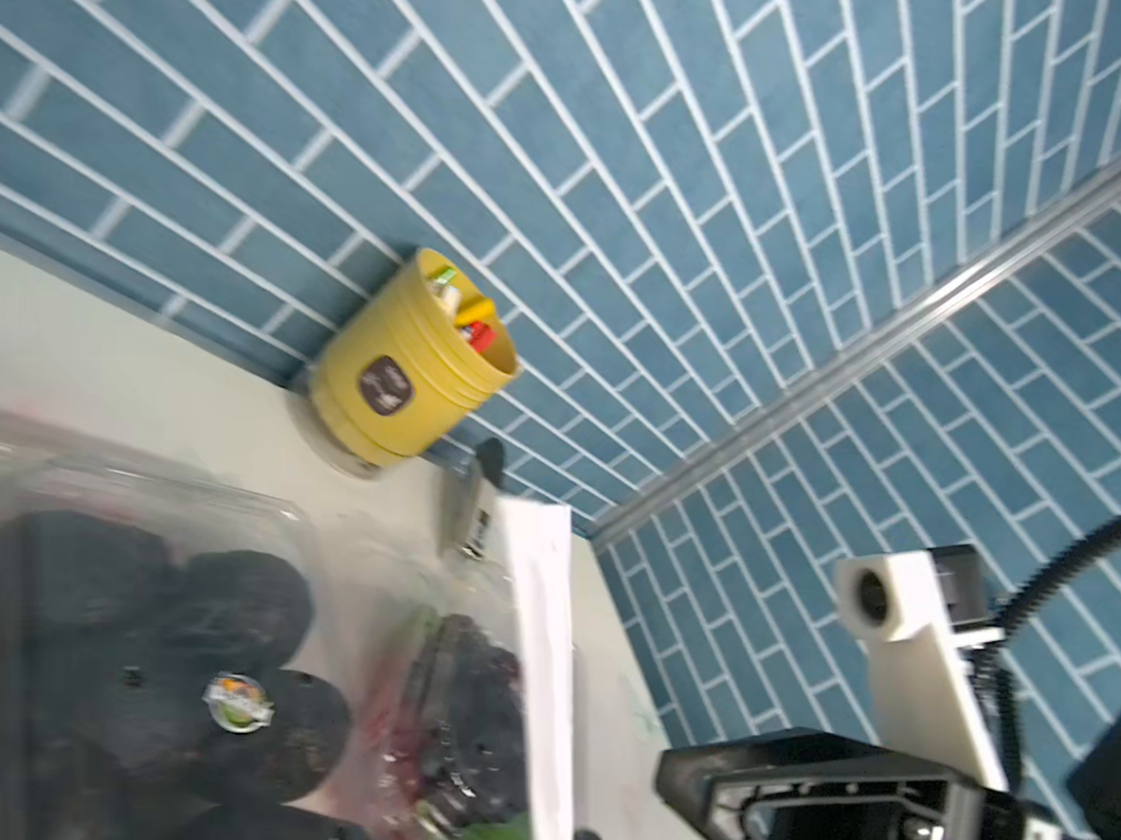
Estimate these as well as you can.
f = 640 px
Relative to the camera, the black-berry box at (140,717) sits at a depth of 21.5 cm.
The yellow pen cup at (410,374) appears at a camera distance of 48.6 cm.
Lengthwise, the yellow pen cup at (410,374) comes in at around 17.4 cm.
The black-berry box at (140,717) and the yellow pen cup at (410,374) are 31.0 cm apart.
